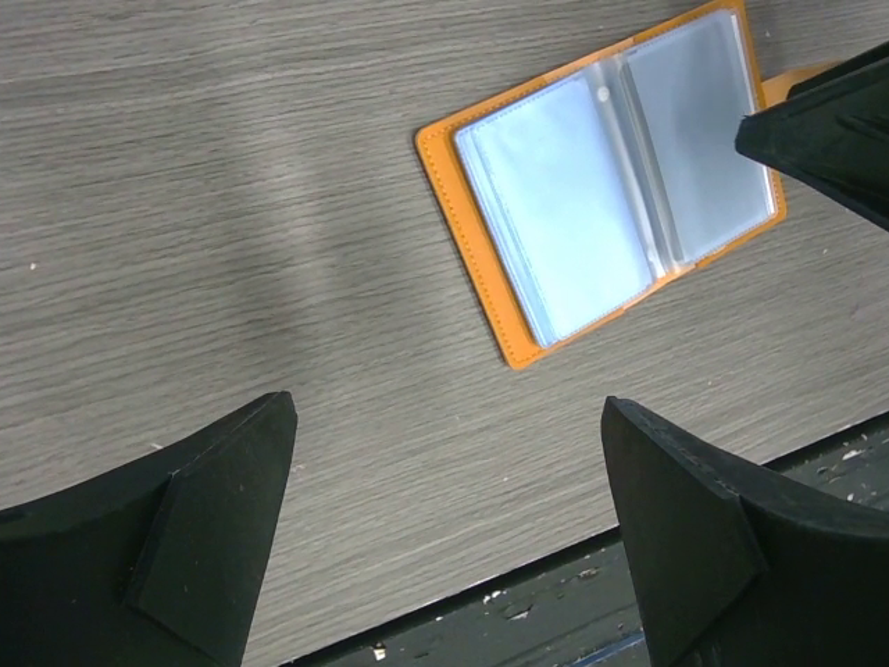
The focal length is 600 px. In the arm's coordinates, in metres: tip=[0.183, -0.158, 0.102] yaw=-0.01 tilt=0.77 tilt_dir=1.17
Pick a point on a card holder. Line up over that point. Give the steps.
Card holder: at (597, 186)
Going straight down, the gripper lands at: (364, 345)
Offset right in the image ≈ 0.094 m
Offset up in the image ≈ 0.061 m
Image right, in the arm's axes = (cos(yaw), sin(yaw)) = (cos(-0.01), sin(-0.01)) = (1.000, -0.010)
Image up, in the arm's axes = (-sin(yaw), cos(yaw)) = (0.010, 1.000)
Move = offset right × image right + offset up × image up = 0.094 × (1.000, -0.010) + 0.061 × (0.010, 1.000) = (0.095, 0.060) m
Target = tip + move = (0.183, -0.158) + (0.095, 0.060) = (0.278, -0.098) m
Length of the move = √(0.095² + 0.060²) = 0.112 m
Lined up to begin with (within 0.02 m)? 0.112 ≥ 0.02, so no
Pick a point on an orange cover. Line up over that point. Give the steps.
Orange cover: at (524, 353)
Going straight down, the gripper lands at: (364, 345)
Offset right in the image ≈ 0.067 m
Offset up in the image ≈ -0.007 m
Image right, in the arm's axes = (cos(yaw), sin(yaw)) = (cos(-0.01), sin(-0.01)) = (1.000, -0.010)
Image up, in the arm's axes = (-sin(yaw), cos(yaw)) = (0.010, 1.000)
Move = offset right × image right + offset up × image up = 0.067 × (1.000, -0.010) + (-0.007) × (0.010, 1.000) = (0.067, -0.008) m
Target = tip + move = (0.183, -0.158) + (0.067, -0.008) = (0.250, -0.166) m
Length of the move = √(0.067² + (-0.008)²) = 0.067 m
Lined up to begin with (within 0.02 m)? 0.067 ≥ 0.02, so no
